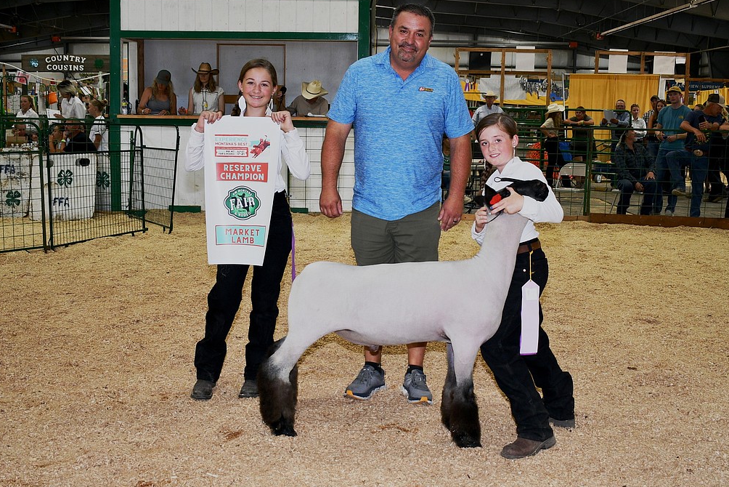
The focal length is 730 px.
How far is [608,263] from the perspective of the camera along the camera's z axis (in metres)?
8.30

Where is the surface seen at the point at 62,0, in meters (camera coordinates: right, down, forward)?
(-11.24, -9.03, 27.07)

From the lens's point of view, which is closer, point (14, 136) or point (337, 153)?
point (337, 153)

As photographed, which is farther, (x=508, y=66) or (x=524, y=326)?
(x=508, y=66)

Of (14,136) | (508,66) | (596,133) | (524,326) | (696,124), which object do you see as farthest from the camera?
(508,66)

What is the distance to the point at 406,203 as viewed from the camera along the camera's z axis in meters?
3.82

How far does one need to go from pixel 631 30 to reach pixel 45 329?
31.6 m

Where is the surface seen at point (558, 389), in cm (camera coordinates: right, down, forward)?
(99, 74, 370)

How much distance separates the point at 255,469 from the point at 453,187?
170 centimetres

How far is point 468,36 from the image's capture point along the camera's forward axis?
3552cm

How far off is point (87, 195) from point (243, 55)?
5.31 metres

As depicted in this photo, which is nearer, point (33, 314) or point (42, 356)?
point (42, 356)

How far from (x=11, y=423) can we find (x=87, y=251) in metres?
5.03

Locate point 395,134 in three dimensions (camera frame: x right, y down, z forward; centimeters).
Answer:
(16, -56, 376)

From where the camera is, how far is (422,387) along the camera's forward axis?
409 cm

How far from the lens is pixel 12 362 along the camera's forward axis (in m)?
4.68

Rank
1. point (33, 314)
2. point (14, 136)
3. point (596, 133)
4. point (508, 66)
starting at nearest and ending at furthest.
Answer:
1. point (33, 314)
2. point (14, 136)
3. point (596, 133)
4. point (508, 66)

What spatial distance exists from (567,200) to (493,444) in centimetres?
1129

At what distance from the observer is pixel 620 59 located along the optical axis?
28036mm

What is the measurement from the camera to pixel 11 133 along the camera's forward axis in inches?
663

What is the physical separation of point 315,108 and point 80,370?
8648mm

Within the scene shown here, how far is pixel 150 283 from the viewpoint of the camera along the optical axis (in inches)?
275

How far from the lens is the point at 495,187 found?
3.31 m
